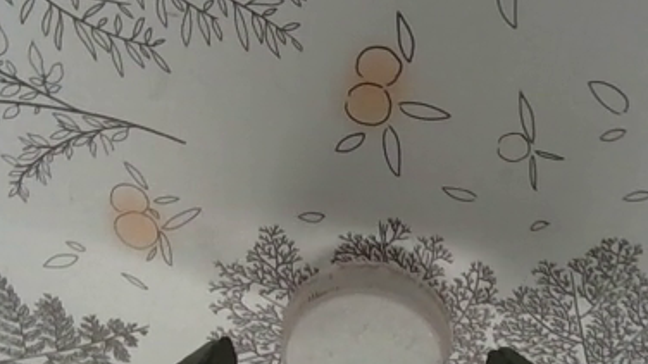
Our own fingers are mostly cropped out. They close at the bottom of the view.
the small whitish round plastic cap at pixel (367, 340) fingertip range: 0.5 cm.
